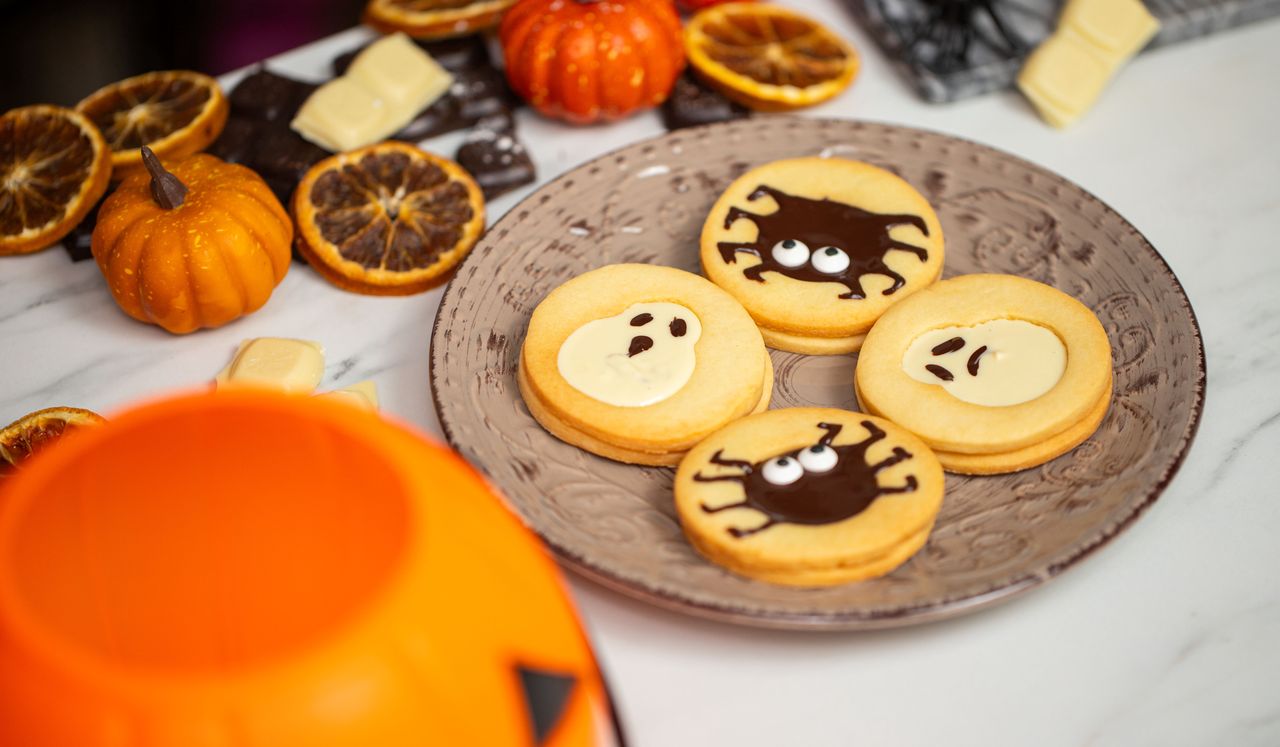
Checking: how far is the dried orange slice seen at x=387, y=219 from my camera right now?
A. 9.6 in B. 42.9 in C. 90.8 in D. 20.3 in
D.
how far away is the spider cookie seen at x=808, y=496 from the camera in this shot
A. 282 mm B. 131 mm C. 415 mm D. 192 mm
C.
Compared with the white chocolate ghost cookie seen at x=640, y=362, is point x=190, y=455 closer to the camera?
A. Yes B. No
A.
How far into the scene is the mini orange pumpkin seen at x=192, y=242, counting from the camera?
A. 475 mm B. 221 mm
A.
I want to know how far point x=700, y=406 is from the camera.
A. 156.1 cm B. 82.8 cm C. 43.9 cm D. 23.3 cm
C.
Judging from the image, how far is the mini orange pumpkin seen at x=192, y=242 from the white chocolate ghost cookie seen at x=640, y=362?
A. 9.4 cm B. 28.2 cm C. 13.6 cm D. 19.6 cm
C.
